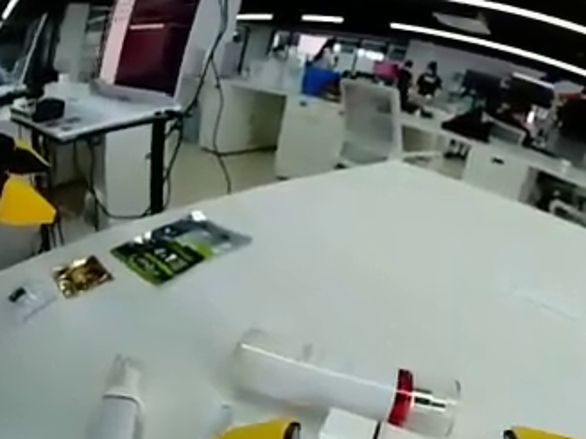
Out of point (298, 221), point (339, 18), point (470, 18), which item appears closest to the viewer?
point (298, 221)

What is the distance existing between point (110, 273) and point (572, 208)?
2618 millimetres

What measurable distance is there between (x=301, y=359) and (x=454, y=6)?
5115 mm

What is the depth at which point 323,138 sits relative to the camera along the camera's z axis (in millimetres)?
2825

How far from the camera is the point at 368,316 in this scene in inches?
14.75

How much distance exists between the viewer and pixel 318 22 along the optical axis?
498.0 centimetres

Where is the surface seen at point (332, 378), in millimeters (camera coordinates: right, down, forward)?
(23, 108, 241)

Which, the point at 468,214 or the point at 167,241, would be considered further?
the point at 468,214

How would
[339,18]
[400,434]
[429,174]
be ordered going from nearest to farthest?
[400,434]
[429,174]
[339,18]

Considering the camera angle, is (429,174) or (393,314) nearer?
(393,314)

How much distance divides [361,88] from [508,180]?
41.98 inches

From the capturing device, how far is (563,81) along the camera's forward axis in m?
3.530

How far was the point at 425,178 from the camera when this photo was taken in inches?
39.46

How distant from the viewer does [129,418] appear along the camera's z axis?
205mm

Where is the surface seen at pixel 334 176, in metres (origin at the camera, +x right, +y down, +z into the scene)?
(0.093, -0.099, 0.866)

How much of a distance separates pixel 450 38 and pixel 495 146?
2.873 metres

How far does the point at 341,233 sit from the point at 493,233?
330 millimetres

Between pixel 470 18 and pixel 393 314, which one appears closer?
pixel 393 314

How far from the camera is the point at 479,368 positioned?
1.001ft

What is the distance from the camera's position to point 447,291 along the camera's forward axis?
0.438 metres

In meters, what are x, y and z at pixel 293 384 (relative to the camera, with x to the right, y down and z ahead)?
(-0.005, 0.114, 0.249)

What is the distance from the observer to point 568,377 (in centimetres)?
28.7

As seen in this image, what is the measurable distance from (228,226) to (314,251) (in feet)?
0.437
